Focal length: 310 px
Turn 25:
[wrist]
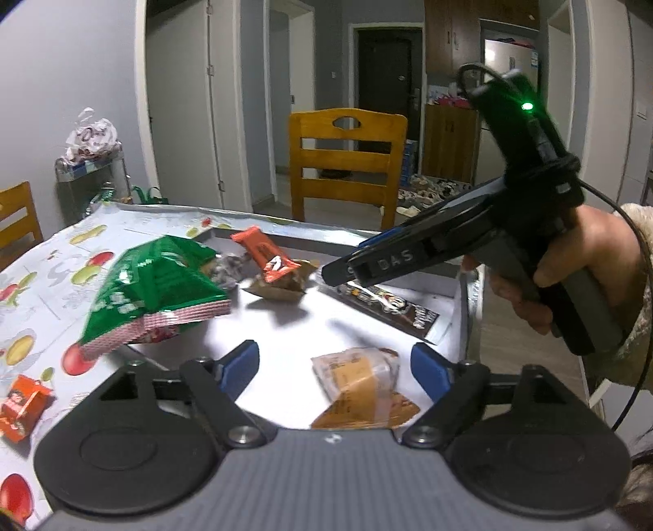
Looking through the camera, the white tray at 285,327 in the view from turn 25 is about 9.9in away.
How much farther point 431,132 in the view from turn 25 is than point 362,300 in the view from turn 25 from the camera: 110.8in.
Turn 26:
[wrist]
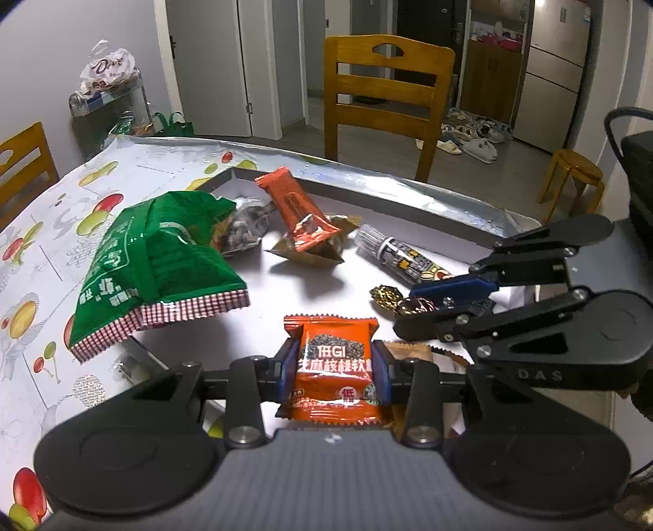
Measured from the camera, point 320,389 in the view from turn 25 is 7.7in away.
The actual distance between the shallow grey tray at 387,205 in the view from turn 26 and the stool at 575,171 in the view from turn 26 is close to 66.8in.
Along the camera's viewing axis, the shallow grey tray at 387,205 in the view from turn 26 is 9.5in out.
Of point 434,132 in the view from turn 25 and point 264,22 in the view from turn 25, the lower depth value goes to point 264,22 in the view from turn 25.
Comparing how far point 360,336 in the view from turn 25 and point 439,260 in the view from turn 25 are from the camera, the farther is point 360,336 in the view from turn 25.
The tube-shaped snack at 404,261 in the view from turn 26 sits 8.5in from the camera.
